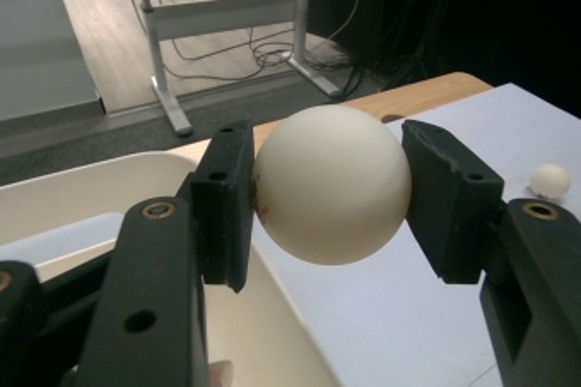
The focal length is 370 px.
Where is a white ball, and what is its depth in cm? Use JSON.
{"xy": [332, 184], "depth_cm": 9.9}
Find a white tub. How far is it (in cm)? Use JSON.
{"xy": [45, 201], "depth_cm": 20.8}
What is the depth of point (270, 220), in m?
0.10
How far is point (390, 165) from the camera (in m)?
0.10
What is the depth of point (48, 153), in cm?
148.6
